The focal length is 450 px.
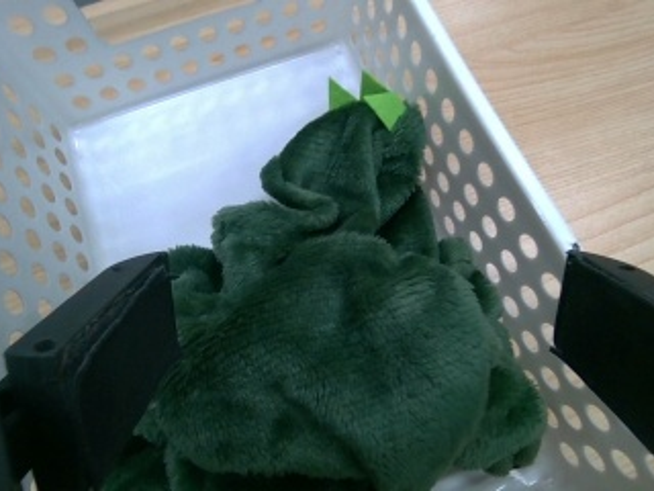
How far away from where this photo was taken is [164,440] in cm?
11.8

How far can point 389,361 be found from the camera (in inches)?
4.04

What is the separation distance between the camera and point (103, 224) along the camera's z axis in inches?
8.35

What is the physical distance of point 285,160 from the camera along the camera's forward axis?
18.2 cm

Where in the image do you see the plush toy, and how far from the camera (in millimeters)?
(336, 338), 108 millimeters

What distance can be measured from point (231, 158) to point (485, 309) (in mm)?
139

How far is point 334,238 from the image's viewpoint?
12.5 cm

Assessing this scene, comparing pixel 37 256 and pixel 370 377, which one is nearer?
pixel 370 377

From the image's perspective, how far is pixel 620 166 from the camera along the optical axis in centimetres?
22.2

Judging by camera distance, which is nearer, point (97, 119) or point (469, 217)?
point (469, 217)

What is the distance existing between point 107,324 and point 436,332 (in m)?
0.07

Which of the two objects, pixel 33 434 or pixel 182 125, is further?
pixel 182 125

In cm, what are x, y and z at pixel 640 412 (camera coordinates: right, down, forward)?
(5.5, 2.9, 7.7)

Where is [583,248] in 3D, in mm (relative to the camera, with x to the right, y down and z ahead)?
(120, 1, 209)

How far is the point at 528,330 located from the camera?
16.2 cm

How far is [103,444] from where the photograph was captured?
2.63 inches

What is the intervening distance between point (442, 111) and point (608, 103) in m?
0.13

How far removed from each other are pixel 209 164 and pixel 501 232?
14.2 centimetres
